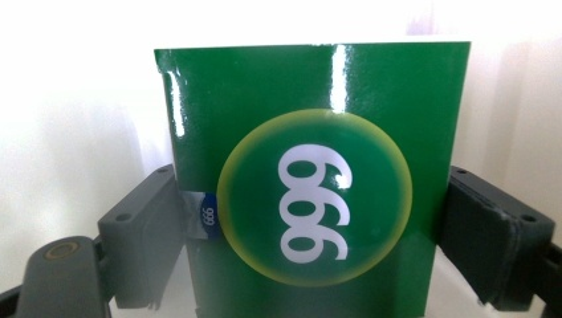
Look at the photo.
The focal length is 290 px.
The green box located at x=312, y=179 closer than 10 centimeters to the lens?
yes

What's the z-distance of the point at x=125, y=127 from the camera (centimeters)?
about 15.7 centimeters

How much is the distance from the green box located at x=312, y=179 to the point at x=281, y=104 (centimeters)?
about 2.1 centimeters

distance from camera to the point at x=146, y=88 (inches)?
about 6.0 inches

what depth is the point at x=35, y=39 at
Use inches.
about 5.7 inches

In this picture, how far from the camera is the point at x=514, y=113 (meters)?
about 0.157 meters

